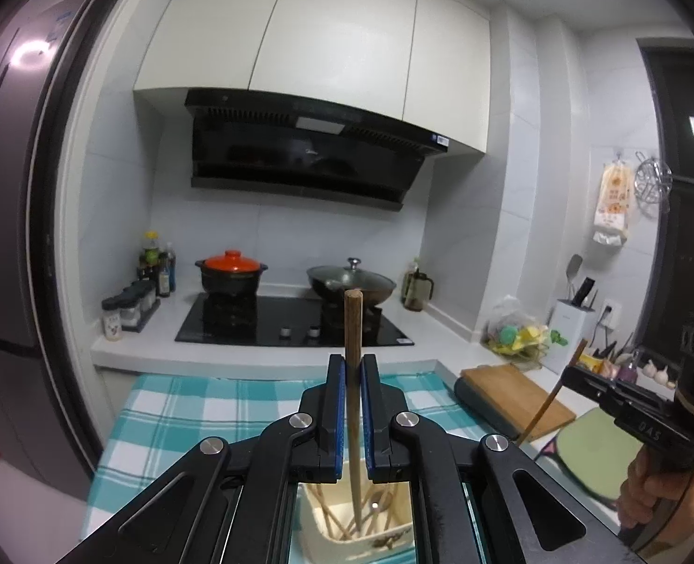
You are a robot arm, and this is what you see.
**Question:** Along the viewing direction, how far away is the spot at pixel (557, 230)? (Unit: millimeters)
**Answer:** Approximately 840 millimeters.

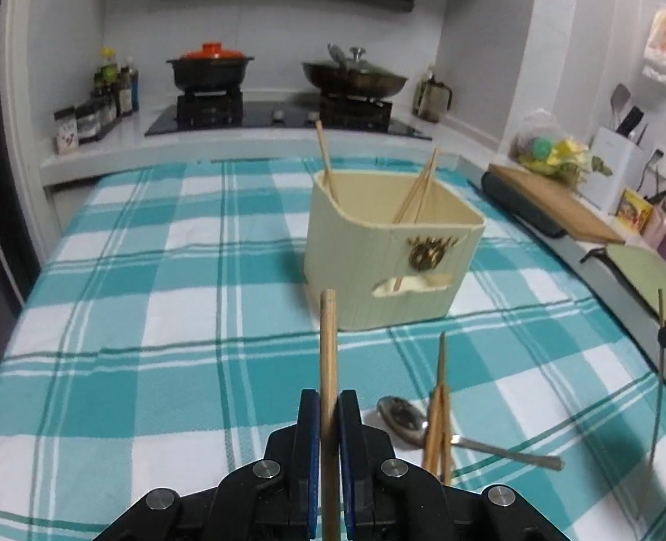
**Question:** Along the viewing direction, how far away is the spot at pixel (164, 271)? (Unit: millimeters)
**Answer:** Approximately 387 millimeters.

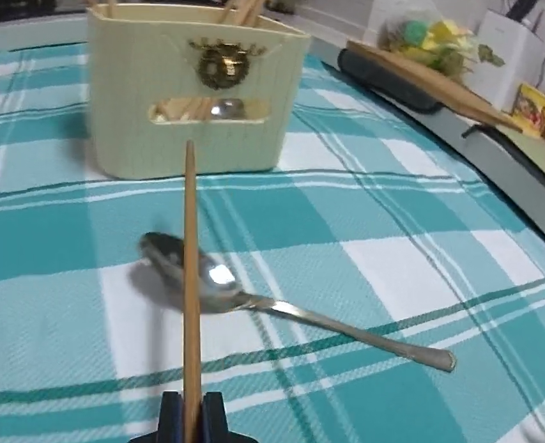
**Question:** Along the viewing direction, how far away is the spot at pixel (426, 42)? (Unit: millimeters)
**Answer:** Approximately 852 millimeters.

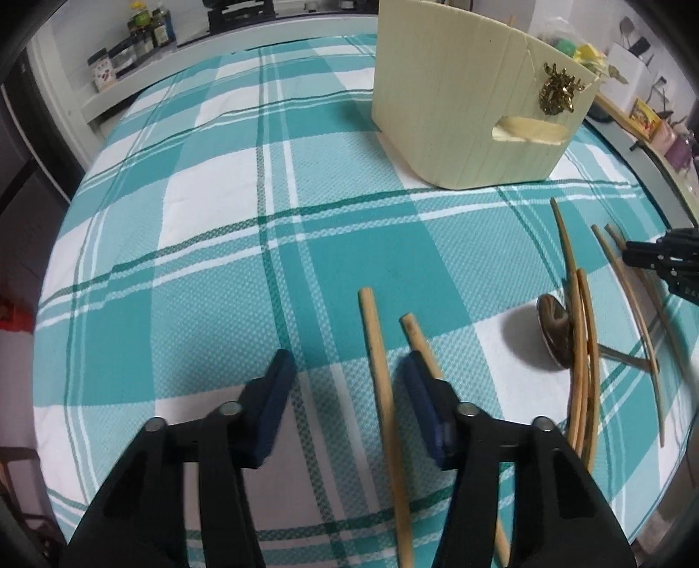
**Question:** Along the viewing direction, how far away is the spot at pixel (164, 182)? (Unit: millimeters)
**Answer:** Approximately 176 millimeters.

